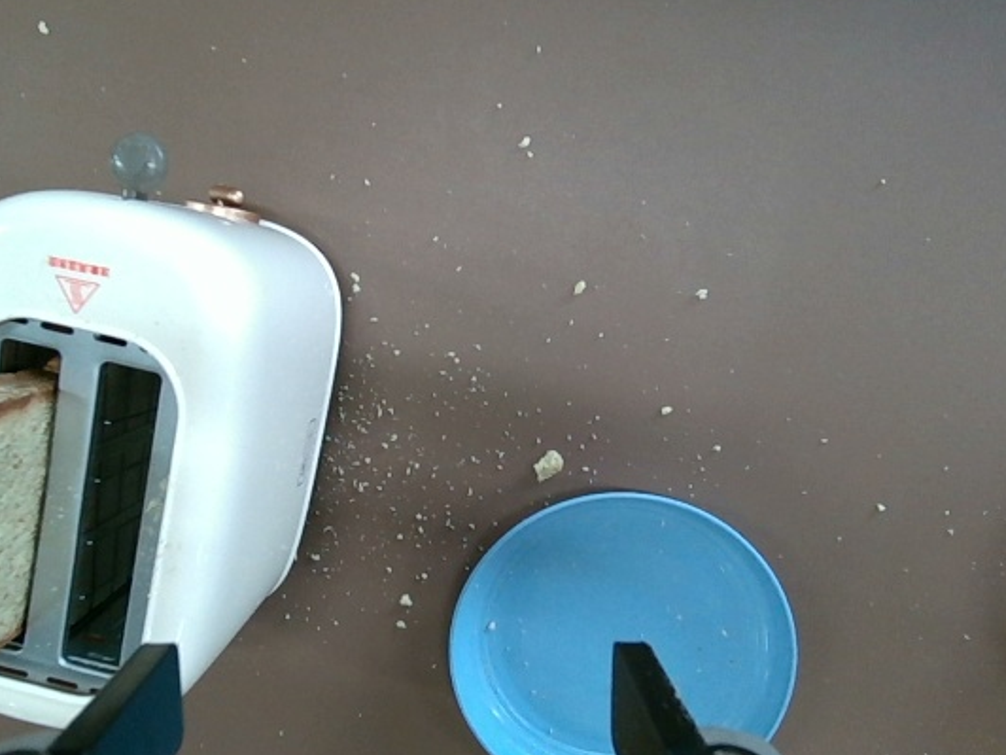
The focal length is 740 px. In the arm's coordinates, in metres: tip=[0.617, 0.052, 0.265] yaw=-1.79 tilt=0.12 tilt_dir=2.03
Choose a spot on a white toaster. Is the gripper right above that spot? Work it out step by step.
White toaster: pixel (188, 324)
Where the gripper would land: (470, 411)
Offset right in the picture ≈ -0.094 m
Offset up in the picture ≈ 0.067 m
Picture right, in the arm's axes = (cos(yaw), sin(yaw)) = (cos(-1.79), sin(-1.79)) = (-0.217, -0.976)
Picture up, in the arm's axes = (-sin(yaw), cos(yaw)) = (0.976, -0.217)
Move = offset right × picture right + offset up × picture up = -0.094 × (-0.217, -0.976) + 0.067 × (0.976, -0.217) = (0.086, 0.077) m
Goal = tip + move = (0.617, 0.052) + (0.086, 0.077) = (0.703, 0.129) m
Distance to move = √(0.086² + 0.077²) = 0.115 m
Lined up (within 0.02 m)? 0.115 ≥ 0.02, so no
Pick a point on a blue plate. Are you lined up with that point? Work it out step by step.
Blue plate: pixel (600, 570)
Where the gripper would land: (470, 411)
Offset right in the picture ≈ 0.076 m
Offset up in the picture ≈ -0.094 m
Picture right, in the arm's axes = (cos(yaw), sin(yaw)) = (cos(-1.79), sin(-1.79)) = (-0.217, -0.976)
Picture up, in the arm's axes = (-sin(yaw), cos(yaw)) = (0.976, -0.217)
Move = offset right × picture right + offset up × picture up = 0.076 × (-0.217, -0.976) + (-0.094) × (0.976, -0.217) = (-0.108, -0.054) m
Goal = tip + move = (0.617, 0.052) + (-0.108, -0.054) = (0.509, -0.002) m
Distance to move = √((-0.108)² + (-0.054)²) = 0.121 m
Lined up (within 0.02 m)? 0.121 ≥ 0.02, so no
